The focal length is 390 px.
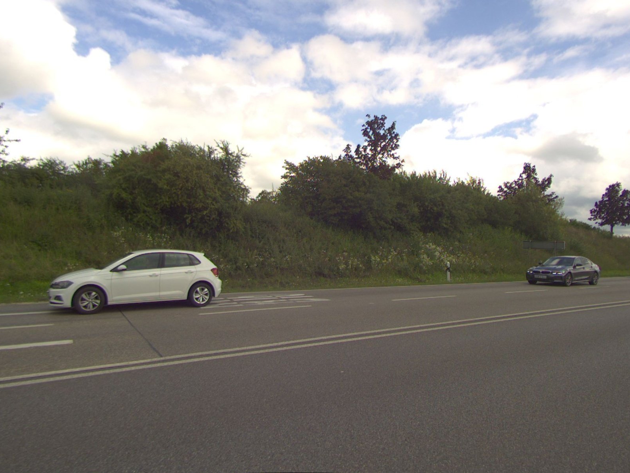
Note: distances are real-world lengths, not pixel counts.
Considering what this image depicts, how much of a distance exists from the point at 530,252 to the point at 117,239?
29761 mm

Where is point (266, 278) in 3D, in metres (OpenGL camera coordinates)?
(-2.19, -1.79, -17.35)

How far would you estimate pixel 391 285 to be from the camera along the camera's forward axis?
16.1 metres

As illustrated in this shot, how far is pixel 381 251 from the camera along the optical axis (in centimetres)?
2280

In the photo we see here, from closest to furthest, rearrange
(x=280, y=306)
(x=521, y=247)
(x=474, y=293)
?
(x=280, y=306)
(x=474, y=293)
(x=521, y=247)

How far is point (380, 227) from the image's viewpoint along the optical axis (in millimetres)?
26134

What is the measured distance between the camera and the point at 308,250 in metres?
20.4

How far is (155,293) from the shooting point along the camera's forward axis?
9.27 metres

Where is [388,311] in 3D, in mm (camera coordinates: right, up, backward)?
(1690, -1668, -9076)

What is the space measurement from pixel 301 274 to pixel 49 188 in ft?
41.2

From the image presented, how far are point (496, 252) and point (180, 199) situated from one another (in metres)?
23.6

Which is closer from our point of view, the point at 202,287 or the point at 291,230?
the point at 202,287

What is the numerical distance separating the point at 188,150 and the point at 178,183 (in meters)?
1.67

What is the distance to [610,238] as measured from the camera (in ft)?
166

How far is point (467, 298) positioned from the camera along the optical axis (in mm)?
11977

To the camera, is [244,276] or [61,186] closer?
[244,276]

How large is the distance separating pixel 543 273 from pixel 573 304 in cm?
1019

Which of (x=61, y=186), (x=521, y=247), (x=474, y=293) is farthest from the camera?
(x=521, y=247)

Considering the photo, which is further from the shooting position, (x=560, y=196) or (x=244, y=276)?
(x=560, y=196)

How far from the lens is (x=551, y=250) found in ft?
114

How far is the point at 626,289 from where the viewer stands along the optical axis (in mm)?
16075

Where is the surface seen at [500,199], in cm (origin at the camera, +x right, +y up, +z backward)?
(1609, 309, -3451)

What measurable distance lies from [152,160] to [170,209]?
2431mm
